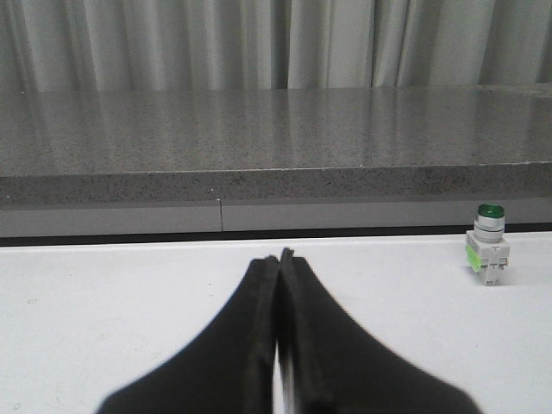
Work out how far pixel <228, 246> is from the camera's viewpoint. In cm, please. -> ~53.5 centimeters.
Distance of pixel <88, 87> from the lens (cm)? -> ~113.9 centimeters.
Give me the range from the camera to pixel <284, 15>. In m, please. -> ~1.074 meters.
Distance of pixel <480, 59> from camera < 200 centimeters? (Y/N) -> Y.
